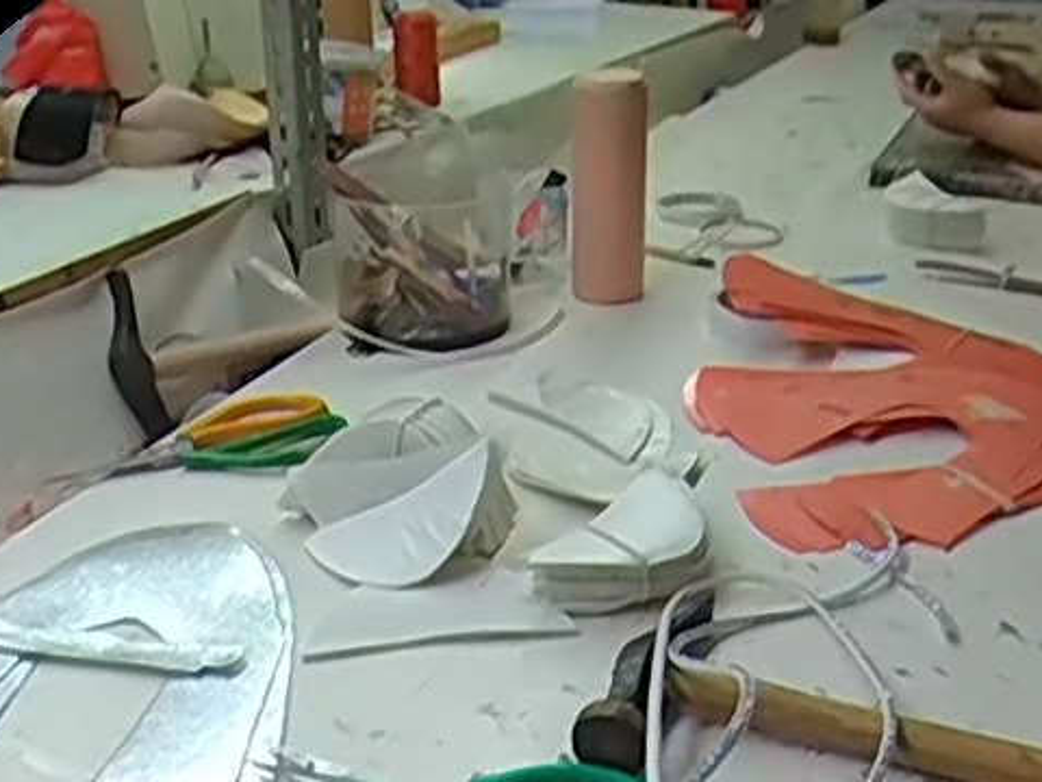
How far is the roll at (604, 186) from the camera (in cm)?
110.0
